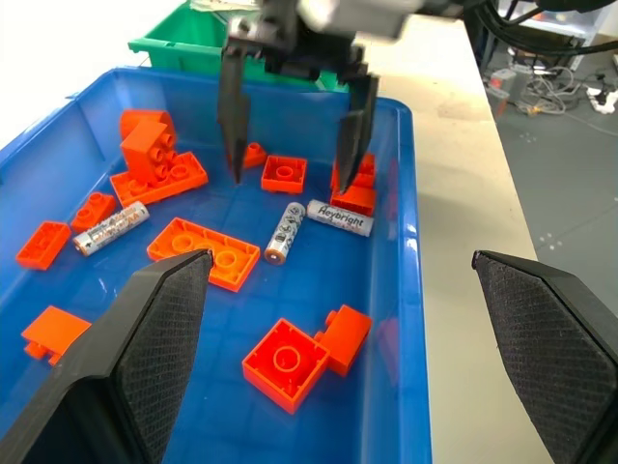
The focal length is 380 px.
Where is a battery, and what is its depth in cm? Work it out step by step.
Position in the image: (91, 241)
Edges: (77, 248), (145, 208)
Size in the image = √((145 - 77)² + (248 - 208)²) = 79 px
Physical size ≈ 4.6 cm
Depth = focal length · physical size / size in the image = 380 · 4.6 / 79 = 22.1 cm
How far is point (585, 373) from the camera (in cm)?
6.0
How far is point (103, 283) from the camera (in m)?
0.216
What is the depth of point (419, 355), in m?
0.138
